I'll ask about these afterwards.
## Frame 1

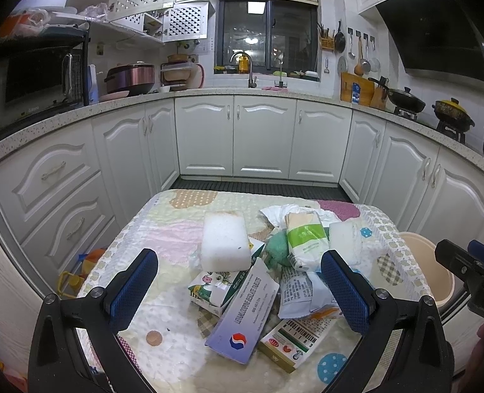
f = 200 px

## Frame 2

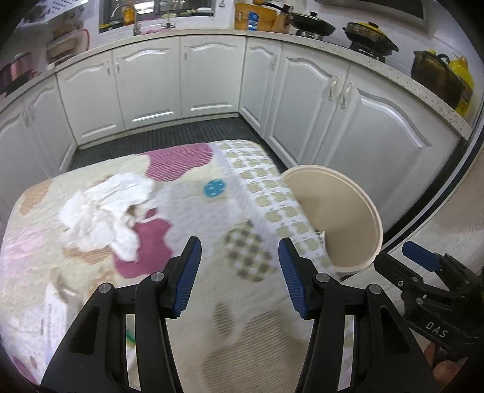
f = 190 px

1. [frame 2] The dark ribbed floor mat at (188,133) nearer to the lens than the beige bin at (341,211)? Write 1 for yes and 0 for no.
0
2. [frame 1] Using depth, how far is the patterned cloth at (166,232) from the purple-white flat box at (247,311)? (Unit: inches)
8.8 inches or so.
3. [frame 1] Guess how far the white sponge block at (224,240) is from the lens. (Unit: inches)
It's roughly 9.2 inches from the lens.
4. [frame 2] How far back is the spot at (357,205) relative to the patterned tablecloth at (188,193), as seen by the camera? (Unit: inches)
It's 5.8 inches farther away.
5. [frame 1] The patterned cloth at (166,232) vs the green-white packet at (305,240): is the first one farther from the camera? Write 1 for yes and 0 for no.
1
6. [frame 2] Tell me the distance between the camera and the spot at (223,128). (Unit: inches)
The camera is 54.8 inches from the spot at (223,128).
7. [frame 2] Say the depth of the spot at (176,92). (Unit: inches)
Maybe 45.3 inches.
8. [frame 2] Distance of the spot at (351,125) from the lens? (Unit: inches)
Approximately 22.6 inches.
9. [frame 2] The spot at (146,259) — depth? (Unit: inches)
Depth: 7.4 inches.
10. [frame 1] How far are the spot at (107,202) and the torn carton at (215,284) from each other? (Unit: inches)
Estimated: 28.2 inches.
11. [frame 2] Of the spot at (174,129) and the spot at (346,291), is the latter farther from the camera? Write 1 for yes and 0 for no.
0
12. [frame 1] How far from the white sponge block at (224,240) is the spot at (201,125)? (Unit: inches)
About 53.6 inches, straight-line.
